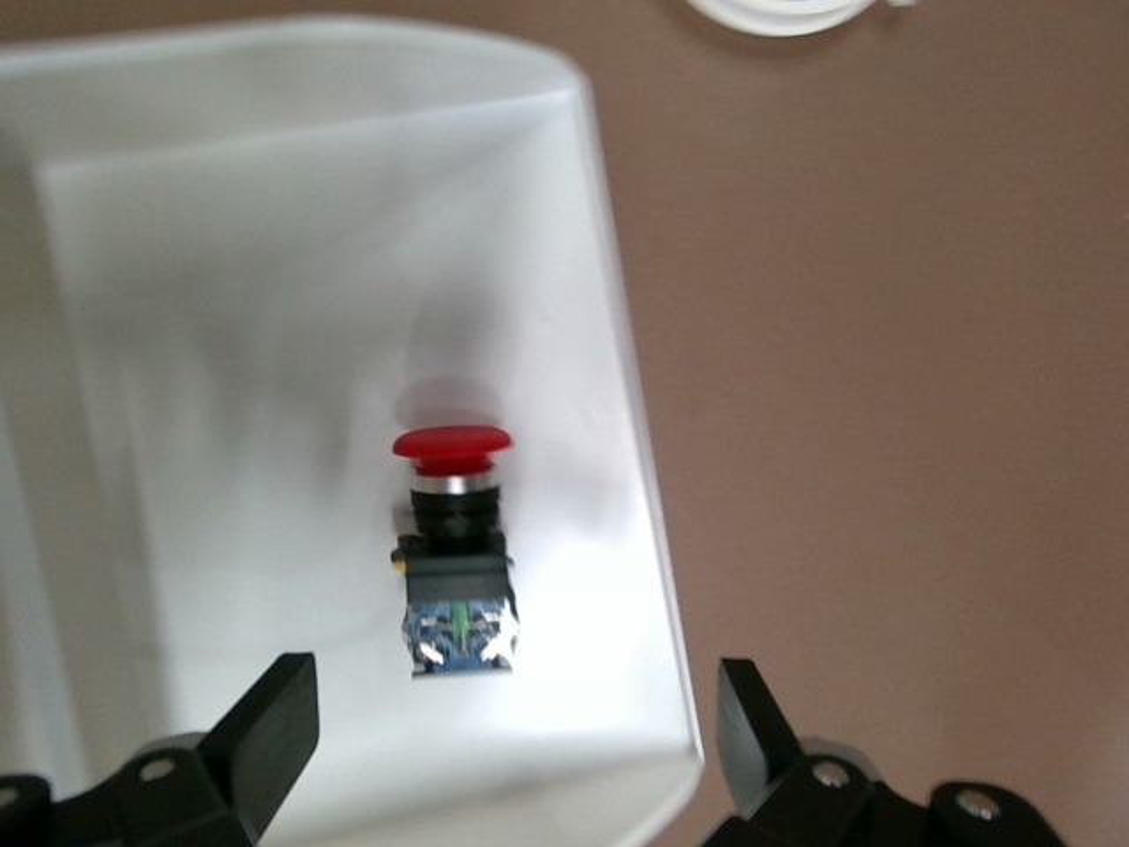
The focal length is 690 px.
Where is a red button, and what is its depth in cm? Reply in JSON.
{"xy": [445, 450], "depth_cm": 21.2}
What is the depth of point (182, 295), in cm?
23.4
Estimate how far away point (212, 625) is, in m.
0.240
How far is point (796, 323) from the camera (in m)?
0.404
